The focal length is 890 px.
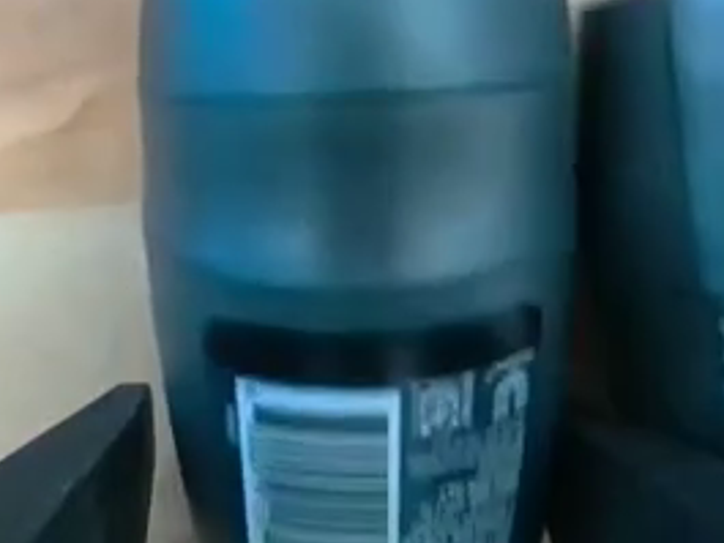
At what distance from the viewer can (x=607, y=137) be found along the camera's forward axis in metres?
0.097

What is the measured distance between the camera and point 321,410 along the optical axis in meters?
0.083

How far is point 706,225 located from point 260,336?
45mm

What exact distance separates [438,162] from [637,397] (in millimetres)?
39

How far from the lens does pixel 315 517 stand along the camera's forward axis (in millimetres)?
86

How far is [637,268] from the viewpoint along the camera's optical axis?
97 mm

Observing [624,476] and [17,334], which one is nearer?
[624,476]

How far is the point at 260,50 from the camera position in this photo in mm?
78

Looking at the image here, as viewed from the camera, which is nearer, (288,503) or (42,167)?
(288,503)

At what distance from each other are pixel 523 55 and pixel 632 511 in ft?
0.143

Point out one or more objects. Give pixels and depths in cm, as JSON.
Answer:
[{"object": "grey bottle", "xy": [348, 236], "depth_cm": 8.0}]

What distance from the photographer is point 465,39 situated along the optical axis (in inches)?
3.15

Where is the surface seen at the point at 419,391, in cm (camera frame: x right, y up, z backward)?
(0.5, -1.1, -8.3)

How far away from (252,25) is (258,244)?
0.77 inches

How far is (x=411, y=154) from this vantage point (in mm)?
80

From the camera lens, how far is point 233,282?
8.2cm

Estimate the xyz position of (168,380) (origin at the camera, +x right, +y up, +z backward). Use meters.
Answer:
(-0.021, -0.012, -0.094)
